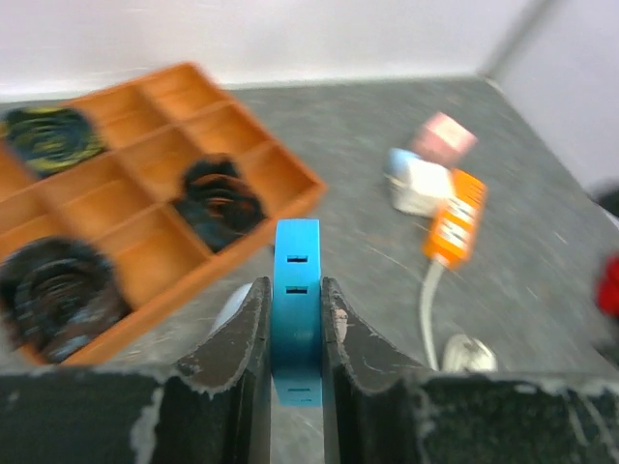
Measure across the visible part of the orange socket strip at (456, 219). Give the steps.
Physical size ≈ 5.5 cm
Edges: (440, 212), (476, 228)
Size in pixels = √((476 - 440)² + (228 - 212)²) = 39 px
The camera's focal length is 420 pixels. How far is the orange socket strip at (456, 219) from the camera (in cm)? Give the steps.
Depth = focal length × physical size / size in pixels = 420 × 5.5 / 39 = 59.2 cm
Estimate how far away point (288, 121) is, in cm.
62.4
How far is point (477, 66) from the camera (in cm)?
87.7
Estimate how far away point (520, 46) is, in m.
0.84
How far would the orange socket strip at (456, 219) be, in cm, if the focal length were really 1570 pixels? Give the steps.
Depth = focal length × physical size / size in pixels = 1570 × 5.5 / 39 = 221.4 cm
